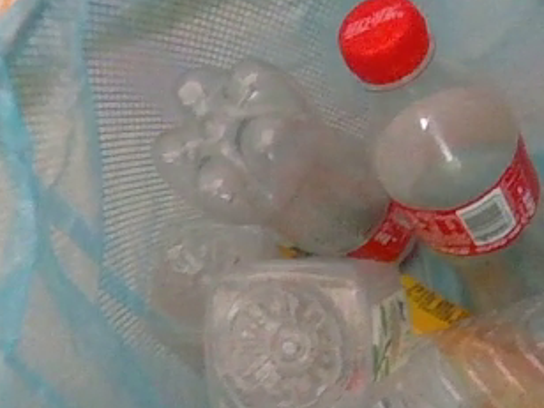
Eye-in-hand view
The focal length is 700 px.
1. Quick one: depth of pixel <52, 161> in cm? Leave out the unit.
22.0
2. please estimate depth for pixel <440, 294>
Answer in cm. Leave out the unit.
38.9
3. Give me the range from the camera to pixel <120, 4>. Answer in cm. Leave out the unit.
24.1
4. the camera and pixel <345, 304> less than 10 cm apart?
No
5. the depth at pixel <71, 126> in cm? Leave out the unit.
22.7
